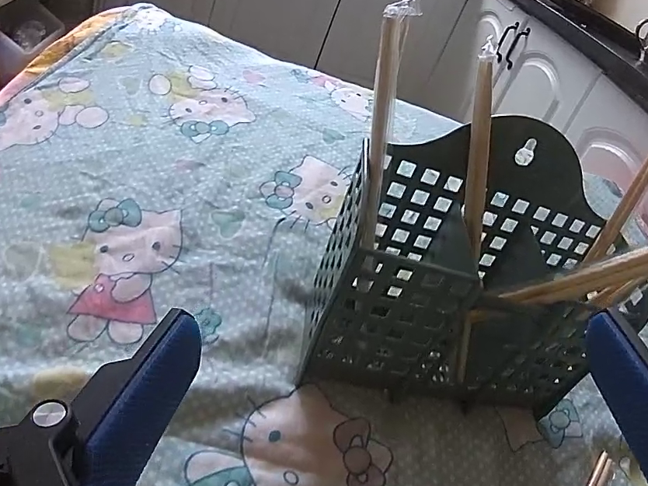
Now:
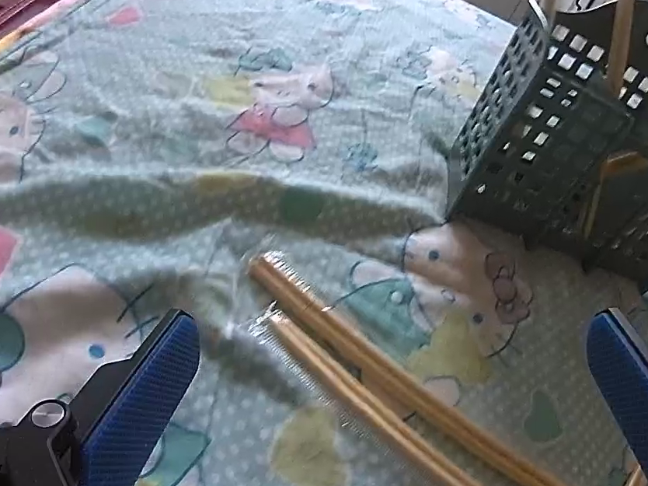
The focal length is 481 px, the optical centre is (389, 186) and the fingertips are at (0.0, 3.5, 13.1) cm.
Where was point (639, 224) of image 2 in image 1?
[517, 366]
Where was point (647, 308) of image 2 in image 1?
[542, 438]
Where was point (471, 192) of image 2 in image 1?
[317, 358]
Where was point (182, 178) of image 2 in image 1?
[21, 382]
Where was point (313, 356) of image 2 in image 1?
out of view
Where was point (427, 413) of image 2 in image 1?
out of view
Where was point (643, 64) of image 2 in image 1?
[514, 187]
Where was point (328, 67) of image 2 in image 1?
[178, 215]
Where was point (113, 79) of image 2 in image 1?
out of view
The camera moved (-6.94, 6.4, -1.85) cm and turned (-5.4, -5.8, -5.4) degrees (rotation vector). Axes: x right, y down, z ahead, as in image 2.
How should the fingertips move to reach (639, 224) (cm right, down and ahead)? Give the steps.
Same point in image 1: (517, 366)
Lens distortion: too large to triangulate
Estimated depth ~ 28.0 cm
Right of the camera ~ 16.1 cm
Down from the camera ~ 2.4 cm
Offset = (right, down, depth) - fingertips = (16.1, 2.4, 28.0) - (0.0, 3.5, 13.1) = (16.1, -1.1, 14.9) cm
Is that point where the fingertips would close? no
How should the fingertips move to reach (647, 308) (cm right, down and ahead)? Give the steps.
Same point in image 1: (542, 438)
Lens distortion: too large to triangulate
Estimated depth ~ 29.9 cm
Right of the camera ~ 18.4 cm
Down from the camera ~ 8.7 cm
Offset = (right, down, depth) - fingertips = (18.4, 8.7, 29.9) - (0.0, 3.5, 13.1) = (18.4, 5.2, 16.8) cm
Is that point where the fingertips would close? no
